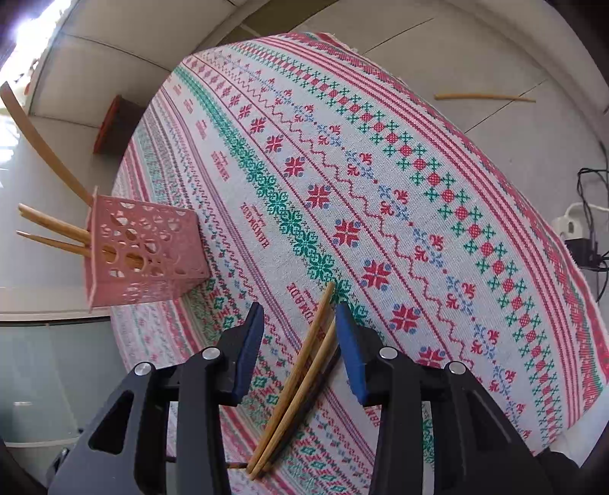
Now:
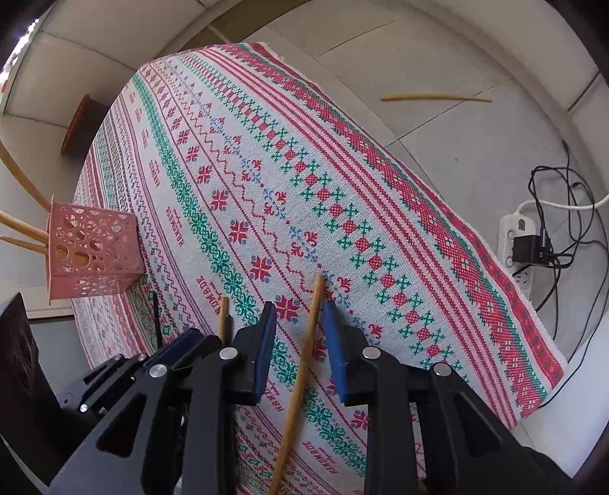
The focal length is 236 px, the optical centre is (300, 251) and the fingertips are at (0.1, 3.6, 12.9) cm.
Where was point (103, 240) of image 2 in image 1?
[159, 240]
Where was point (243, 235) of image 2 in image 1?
[353, 236]
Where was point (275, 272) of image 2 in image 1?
[395, 278]
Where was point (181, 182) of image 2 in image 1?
[261, 175]
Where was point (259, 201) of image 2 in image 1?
[374, 199]
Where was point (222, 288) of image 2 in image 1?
[320, 297]
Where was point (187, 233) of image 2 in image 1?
[273, 233]
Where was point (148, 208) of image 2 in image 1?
[214, 205]
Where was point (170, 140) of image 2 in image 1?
[239, 129]
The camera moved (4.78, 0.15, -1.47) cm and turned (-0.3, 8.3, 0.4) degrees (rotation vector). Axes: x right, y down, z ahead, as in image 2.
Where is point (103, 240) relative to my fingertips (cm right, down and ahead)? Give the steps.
In image 1: (159, 240)
Lens distortion: too large to triangulate
Estimated depth ≈ 16.0 cm
Right of the camera ≈ -18.1 cm
Down from the camera ≈ -1.1 cm
From the fingertips = (right, down, depth) - fingertips = (-18.1, -1.1, 16.0) - (0.1, 3.6, 12.9) = (-18.2, -4.7, 3.1) cm
Between the fingers? no
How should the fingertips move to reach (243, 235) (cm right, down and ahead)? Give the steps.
In image 1: (353, 236)
Lens distortion: small
With the camera's turn undone = (353, 236) rotated by (0.3, -8.3, -0.4) degrees = (318, 235)
Shift in x = 318 - 243 = 75 px
Pixels from centre = 318 - 300 = 18 px
Depth = (focal length * move right - pixels from centre * move ahead) / shift = (236 * 4.78 - 18 * (-1.47)) / 75 = (1128.08 - (-26.46)) / 75 = 1154.54 / 75 = 15.4 cm
Right of the camera = (x - centre x) * depth / focal length = (243 - 300) * 15.4 / 236 = -3.7 cm
Down from the camera = (y - centre y) * depth / focal length = (235 - 251) * 15.4 / 236 = -1.0 cm
From the fingertips = (right, down, depth) - fingertips = (-3.7, -1.0, 15.4) - (0.1, 3.6, 12.9) = (-3.8, -4.6, 2.5) cm
Between the fingers? no
